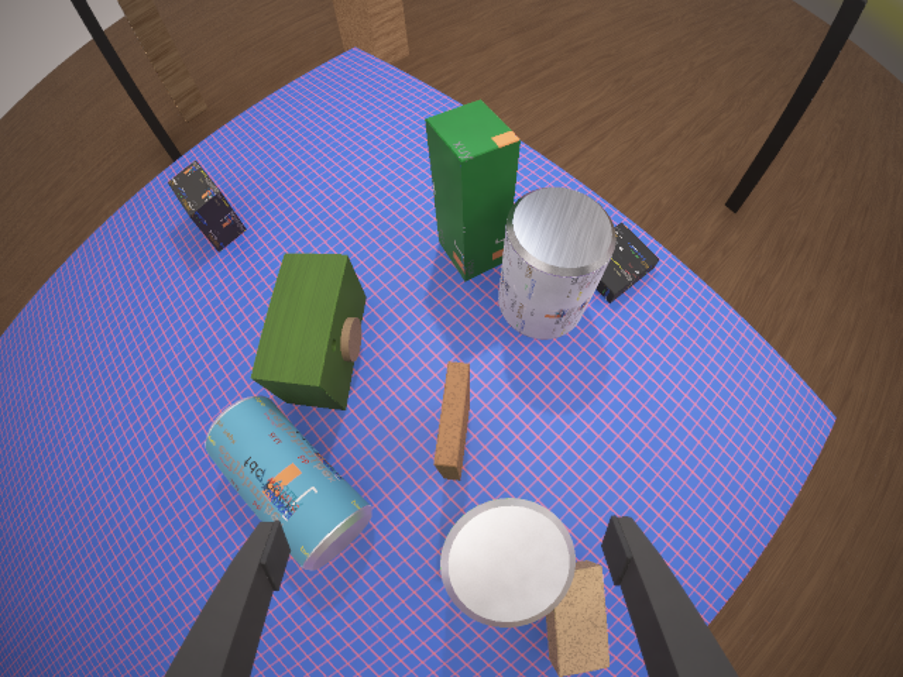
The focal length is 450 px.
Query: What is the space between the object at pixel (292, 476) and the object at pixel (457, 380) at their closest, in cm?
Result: 5.4 centimeters
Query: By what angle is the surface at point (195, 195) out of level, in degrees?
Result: 0 degrees
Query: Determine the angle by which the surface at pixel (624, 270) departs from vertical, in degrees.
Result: 90 degrees
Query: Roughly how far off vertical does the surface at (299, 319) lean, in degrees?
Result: 90 degrees
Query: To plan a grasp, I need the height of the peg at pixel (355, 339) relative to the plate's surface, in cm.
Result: 0.6 centimeters
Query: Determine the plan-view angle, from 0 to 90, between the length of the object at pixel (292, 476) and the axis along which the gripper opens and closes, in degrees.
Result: 43 degrees
